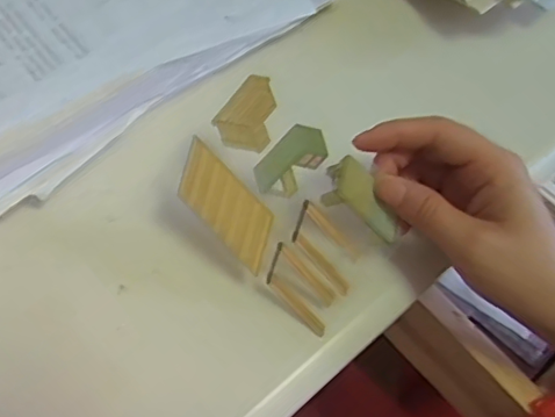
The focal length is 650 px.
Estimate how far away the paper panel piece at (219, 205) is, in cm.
33.1
